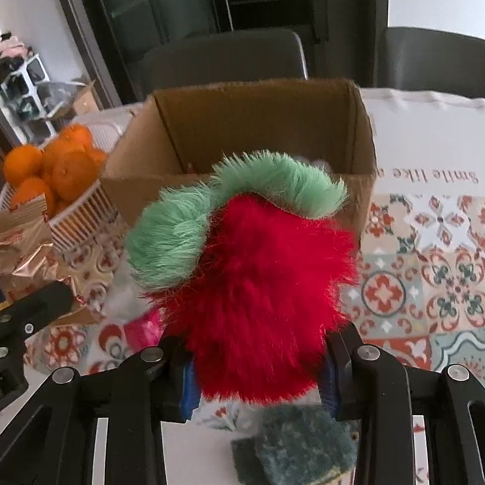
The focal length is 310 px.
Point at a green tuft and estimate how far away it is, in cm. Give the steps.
Location: (302, 189)
Edge pixels: (275, 205), (283, 153)
Span in the image = sqrt((283 - 275)^2 + (205 - 153)^2) = 53 px
Real span ≈ 1.5 cm
Depth = focal length * real span / span in the image = 310 * 1.5 / 53 = 8.8 cm
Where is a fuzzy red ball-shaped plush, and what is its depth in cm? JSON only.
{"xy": [254, 312], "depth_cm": 7.7}
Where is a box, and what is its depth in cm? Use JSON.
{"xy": [185, 129], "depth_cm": 36.4}
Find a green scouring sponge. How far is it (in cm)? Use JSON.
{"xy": [304, 449], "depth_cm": 19.3}
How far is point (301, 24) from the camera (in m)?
2.631
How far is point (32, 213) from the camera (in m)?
0.122
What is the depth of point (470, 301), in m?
0.271
